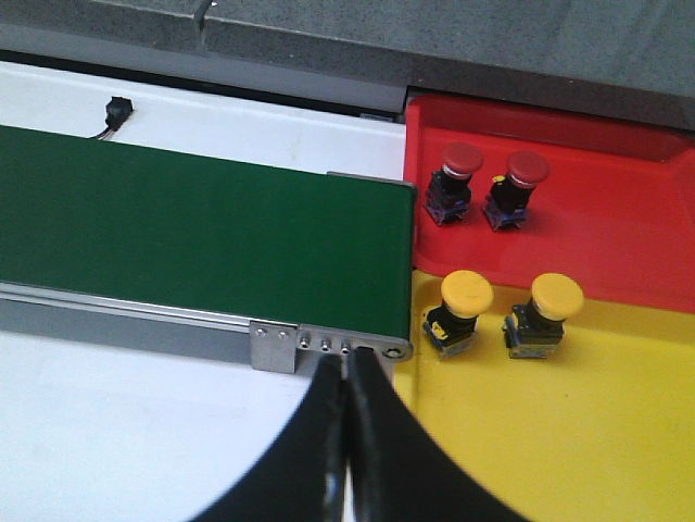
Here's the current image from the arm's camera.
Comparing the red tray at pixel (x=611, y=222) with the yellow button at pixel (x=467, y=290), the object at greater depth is the red tray.
